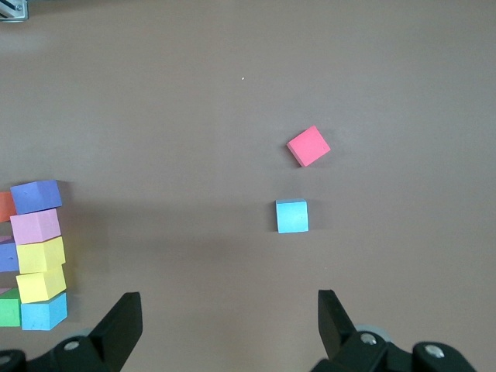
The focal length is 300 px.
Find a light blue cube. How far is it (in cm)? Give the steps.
Pixel: (291, 211)
Endpoints: (291, 199), (293, 231)
Size in the image = √((293 − 291)² + (231 − 199)²) = 32 px
Actual size ≈ 6.5 cm
Distance from the camera = focal length × actual size ÷ size in the image = 300 × 6.5 ÷ 32 = 60.9 cm
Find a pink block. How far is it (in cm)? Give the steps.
Pixel: (308, 146)
Endpoints: (295, 156), (322, 137)
Size in the image = √((322 − 295)² + (156 − 137)²) = 33 px
Actual size ≈ 6.4 cm
Distance from the camera = focal length × actual size ÷ size in the image = 300 × 6.4 ÷ 33 = 58.2 cm
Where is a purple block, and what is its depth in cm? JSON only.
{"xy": [9, 263], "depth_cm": 62.9}
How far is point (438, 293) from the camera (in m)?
0.646
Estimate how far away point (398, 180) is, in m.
0.633
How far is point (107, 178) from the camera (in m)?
0.668
